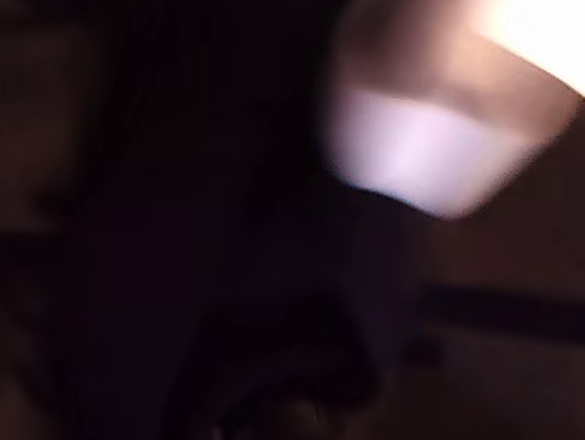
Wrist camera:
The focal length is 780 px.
(1) In this picture, how far from the camera is the spot at pixel (551, 211)?
A) 66 mm
B) 120 mm
C) 215 mm
Solution: C
(2) How far would I have to move to get from the spot at pixel (26, 154) to the spot at pixel (85, 432) in a straight line?
A) 19 mm
B) 83 mm
C) 40 mm
D) 9 mm
Solution: B
(3) distance camera the spot at pixel (323, 133)
A) 211 mm
B) 130 mm
C) 343 mm
Solution: A
